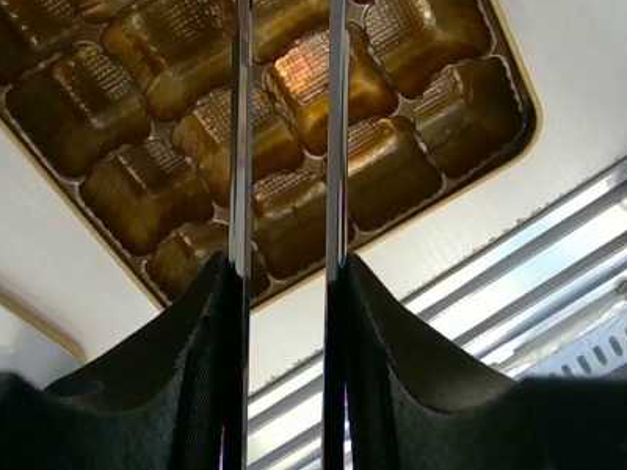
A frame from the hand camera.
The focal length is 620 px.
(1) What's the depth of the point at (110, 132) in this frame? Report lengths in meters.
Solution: 0.241
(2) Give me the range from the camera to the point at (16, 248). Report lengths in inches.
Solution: 11.9
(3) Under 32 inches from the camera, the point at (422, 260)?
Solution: Yes.
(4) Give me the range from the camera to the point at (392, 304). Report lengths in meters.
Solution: 0.111
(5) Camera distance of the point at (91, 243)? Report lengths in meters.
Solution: 0.308
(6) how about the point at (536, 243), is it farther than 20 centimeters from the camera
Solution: Yes.
